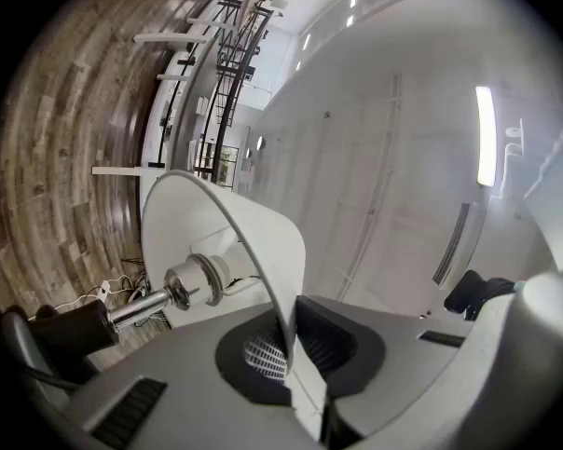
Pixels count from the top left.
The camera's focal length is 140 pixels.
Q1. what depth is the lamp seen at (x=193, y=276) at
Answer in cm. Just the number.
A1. 12

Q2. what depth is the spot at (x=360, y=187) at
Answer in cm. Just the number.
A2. 226

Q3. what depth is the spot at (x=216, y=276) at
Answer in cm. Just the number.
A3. 13

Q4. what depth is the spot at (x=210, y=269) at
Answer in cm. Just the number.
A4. 13

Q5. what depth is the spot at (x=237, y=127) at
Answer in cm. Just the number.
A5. 542

